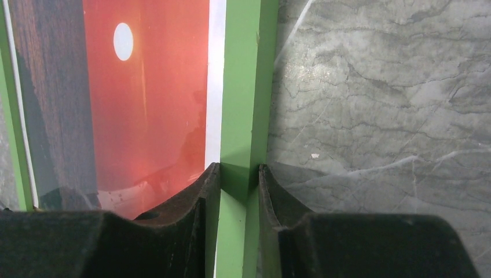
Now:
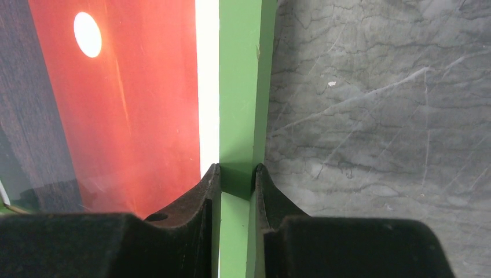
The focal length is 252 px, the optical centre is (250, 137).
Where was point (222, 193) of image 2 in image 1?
on the gripper
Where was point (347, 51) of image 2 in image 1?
[331, 126]
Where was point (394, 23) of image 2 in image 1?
[379, 105]
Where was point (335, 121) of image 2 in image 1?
[316, 195]
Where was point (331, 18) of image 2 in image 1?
[317, 92]
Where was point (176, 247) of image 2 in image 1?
on the gripper
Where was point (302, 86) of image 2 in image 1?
[286, 153]
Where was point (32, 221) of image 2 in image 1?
on the gripper
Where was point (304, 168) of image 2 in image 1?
hidden
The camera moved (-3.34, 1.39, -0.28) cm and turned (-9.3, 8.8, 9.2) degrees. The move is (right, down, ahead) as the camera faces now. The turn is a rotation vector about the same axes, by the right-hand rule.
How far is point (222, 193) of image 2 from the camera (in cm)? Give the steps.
Same point in image 1: it moves with the camera, so can't triangulate
Depth by eye ≈ 9.7 cm
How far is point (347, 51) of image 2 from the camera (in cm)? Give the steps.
Same point in image 1: (331, 126)
Lens distortion: small
Without the rotation = (331, 126) rotated by (9.3, -8.8, -9.2) degrees = (285, 76)
Disparity in x = 285 - 347 = -62 px
Pixels from centre = 285 - 250 = 35 px
Depth = (focal length * move right - pixels from centre * move ahead) / disparity = (252 * (-3.34) - 35 * (-0.28)) / (-62) = (-841.68 - (-9.8)) / (-62) = -831.88 / (-62) = 13.4 cm
